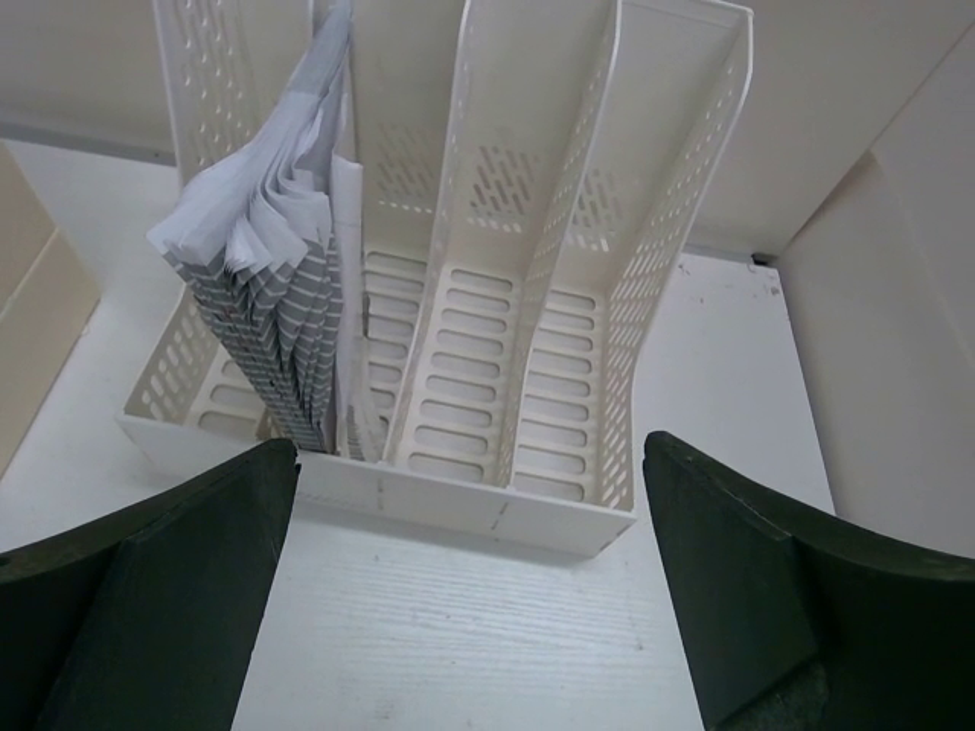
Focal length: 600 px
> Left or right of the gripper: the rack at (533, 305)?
Right
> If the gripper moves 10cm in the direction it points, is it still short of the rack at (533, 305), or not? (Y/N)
Y
